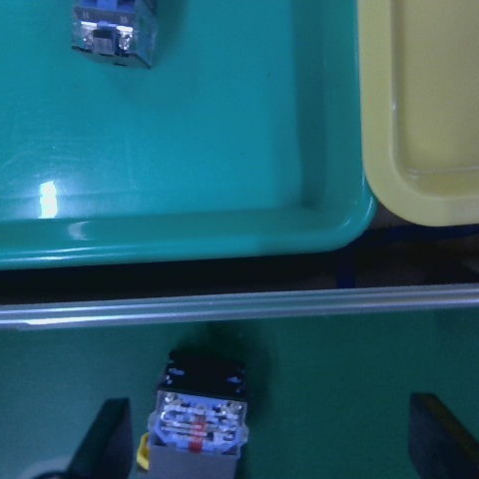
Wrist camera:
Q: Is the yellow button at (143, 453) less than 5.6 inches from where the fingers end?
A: Yes
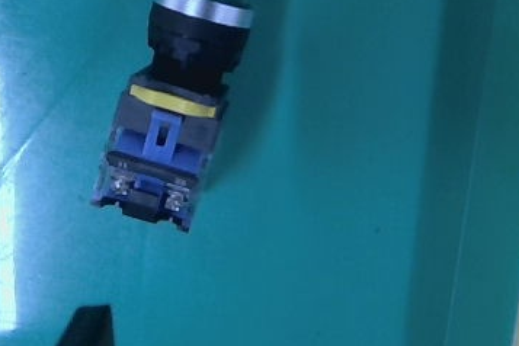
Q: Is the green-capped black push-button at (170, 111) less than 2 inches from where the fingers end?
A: No
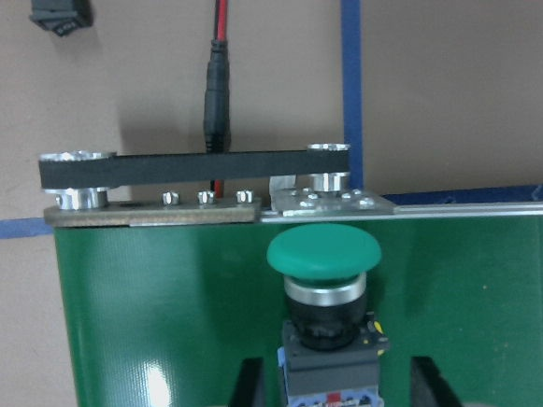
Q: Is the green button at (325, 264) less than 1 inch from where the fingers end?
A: No
